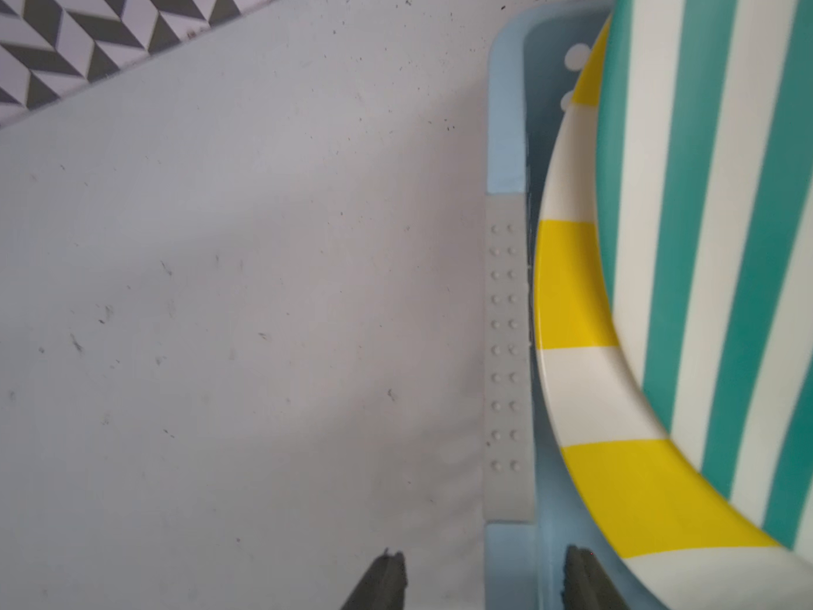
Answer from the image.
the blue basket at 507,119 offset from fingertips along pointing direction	10.1 centimetres
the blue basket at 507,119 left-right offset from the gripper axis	2.3 centimetres right
